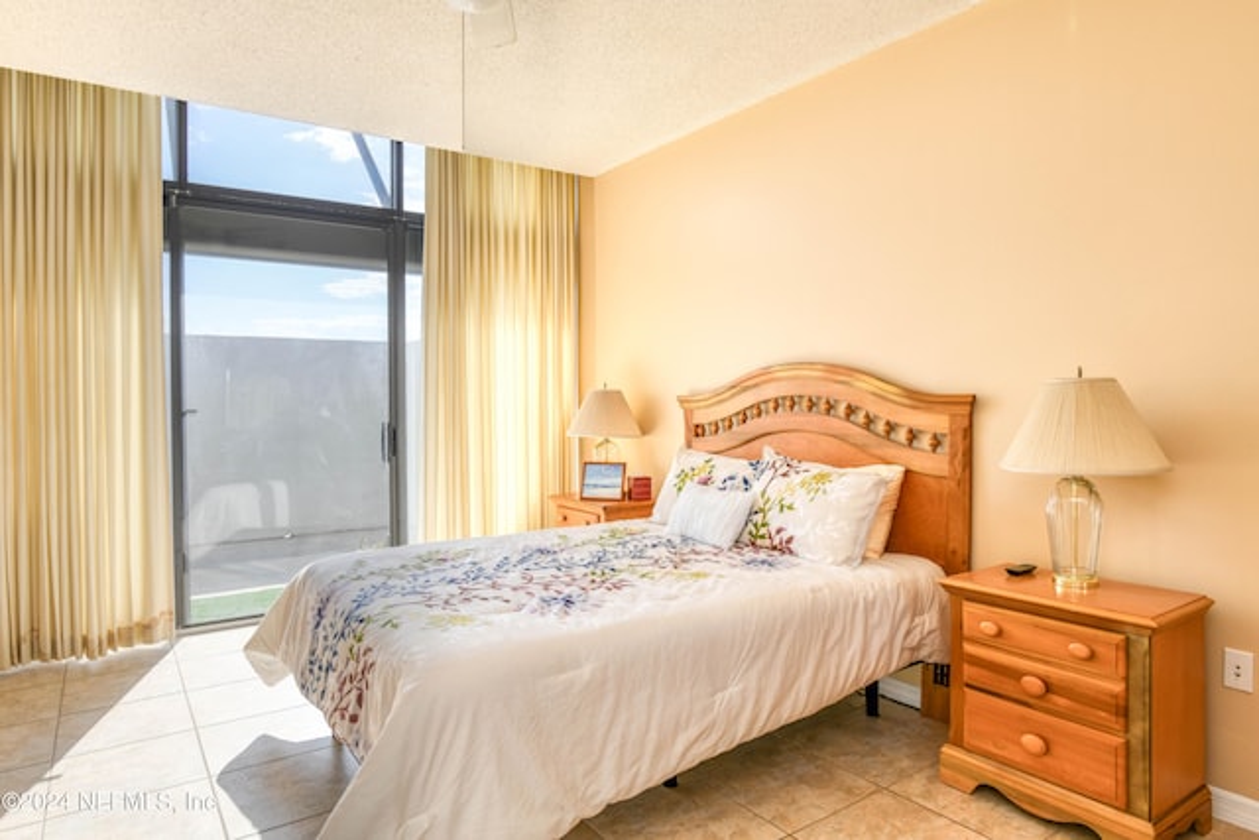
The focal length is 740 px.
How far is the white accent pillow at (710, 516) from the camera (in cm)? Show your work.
Edge pixels: (673, 503), (745, 525)
True size ≈ 32.6 cm
Apparent size = sqrt((745 - 673)^2 + (525 - 503)^2) = 75 px
Depth = focal length * true size / apparent size = 740 * 32.6 / 75 = 321.7 cm
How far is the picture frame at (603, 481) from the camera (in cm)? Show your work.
Edge pixels: (580, 481), (625, 481)
True size ≈ 27.0 cm
Apparent size = 625 - 580 = 45 px
Depth = focal length * true size / apparent size = 740 * 27.0 / 45 = 444.0 cm
